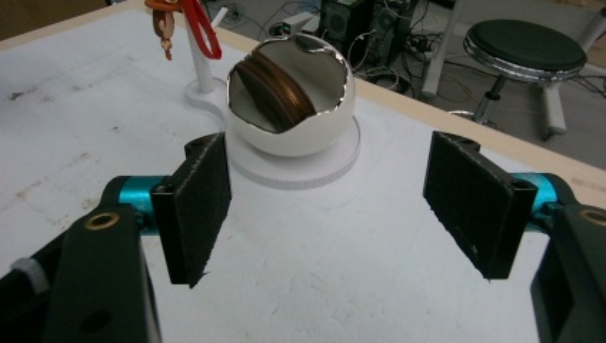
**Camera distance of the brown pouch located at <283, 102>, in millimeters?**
That's 279 millimeters.

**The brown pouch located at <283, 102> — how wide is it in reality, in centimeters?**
Just about 4.3 centimeters.

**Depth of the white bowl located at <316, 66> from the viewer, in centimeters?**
It's 31.8 centimeters away.

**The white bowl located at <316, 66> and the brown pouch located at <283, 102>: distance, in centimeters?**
About 6.7 centimeters.

